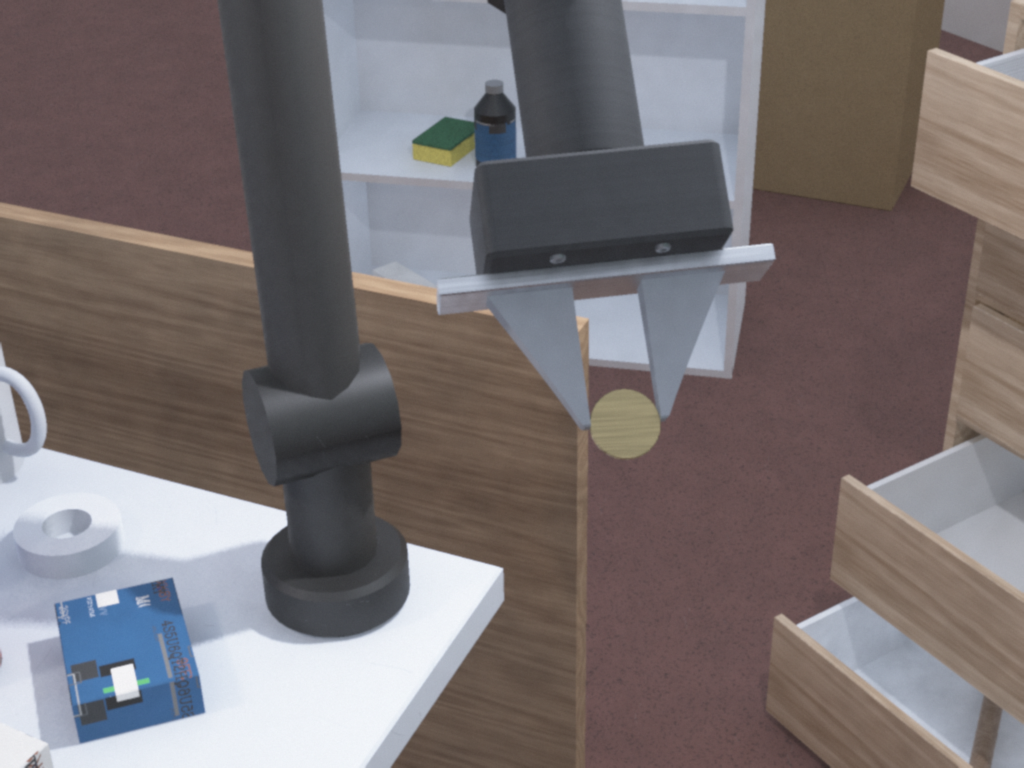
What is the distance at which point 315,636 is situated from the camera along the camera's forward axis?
96.9cm

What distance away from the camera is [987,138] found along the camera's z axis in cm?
156.1

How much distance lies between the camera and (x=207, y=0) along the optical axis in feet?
14.251

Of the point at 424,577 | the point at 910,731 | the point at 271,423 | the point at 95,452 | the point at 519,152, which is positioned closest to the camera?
the point at 271,423

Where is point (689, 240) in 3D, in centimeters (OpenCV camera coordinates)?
(5.7, -4.6, 50.8)

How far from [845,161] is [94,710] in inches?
98.73

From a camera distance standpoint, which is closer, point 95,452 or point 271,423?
point 271,423

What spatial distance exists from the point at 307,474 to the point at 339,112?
6.098 ft

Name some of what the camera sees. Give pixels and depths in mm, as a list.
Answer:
- box [128,660]: 909 mm

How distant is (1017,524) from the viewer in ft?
6.532

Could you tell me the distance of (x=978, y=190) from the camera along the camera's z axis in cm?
159.2

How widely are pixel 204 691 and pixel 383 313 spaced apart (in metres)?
0.296

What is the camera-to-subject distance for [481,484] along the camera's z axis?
1.138m

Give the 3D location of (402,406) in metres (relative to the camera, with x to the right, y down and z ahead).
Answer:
(-0.078, 0.016, 1.132)

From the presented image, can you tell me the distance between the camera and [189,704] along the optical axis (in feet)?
2.975

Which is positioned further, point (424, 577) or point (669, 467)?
point (669, 467)

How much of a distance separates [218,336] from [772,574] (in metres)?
1.221

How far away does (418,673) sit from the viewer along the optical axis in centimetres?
94.0
